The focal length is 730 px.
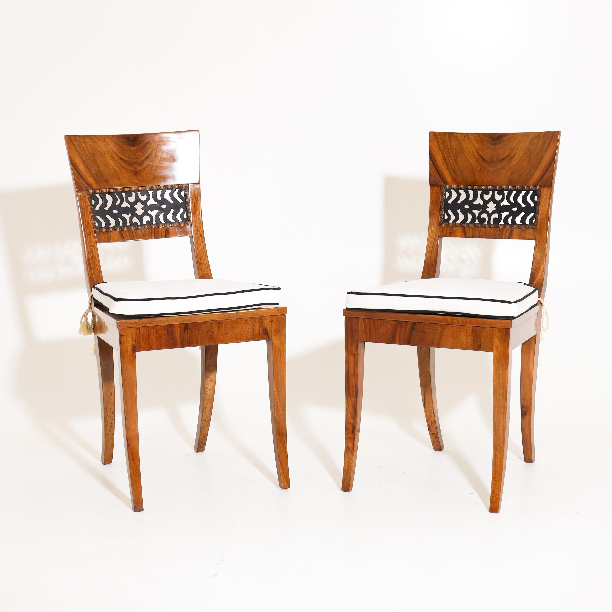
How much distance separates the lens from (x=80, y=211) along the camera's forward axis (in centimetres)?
196

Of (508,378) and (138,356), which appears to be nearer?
(508,378)

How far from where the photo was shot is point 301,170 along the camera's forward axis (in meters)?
2.64

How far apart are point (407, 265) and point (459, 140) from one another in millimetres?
630

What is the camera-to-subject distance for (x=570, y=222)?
2.51 m

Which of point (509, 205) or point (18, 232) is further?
point (18, 232)

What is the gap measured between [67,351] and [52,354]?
0.05 metres

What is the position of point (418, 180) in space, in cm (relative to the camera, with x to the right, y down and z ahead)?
(40, -44, 257)

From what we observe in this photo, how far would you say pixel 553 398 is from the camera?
8.38 ft

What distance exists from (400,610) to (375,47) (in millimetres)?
1921

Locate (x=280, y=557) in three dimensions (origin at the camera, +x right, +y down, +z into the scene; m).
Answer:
(-0.05, 0.52, 1.52)

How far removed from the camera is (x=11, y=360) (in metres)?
2.60

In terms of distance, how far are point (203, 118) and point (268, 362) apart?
44.7 inches

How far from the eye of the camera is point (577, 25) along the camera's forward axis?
8.02ft

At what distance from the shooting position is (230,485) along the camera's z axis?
1.93m

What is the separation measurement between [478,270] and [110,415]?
1.32 m

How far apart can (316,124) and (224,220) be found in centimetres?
48

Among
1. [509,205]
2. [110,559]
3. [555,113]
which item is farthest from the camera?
[555,113]

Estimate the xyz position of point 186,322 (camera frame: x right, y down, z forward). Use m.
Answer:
(-0.28, 0.04, 1.71)

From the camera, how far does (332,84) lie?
260 cm

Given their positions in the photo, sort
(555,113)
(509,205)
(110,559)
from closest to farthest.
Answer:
(110,559), (509,205), (555,113)

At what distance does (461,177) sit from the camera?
2.09 meters

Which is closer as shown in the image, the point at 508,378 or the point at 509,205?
the point at 508,378
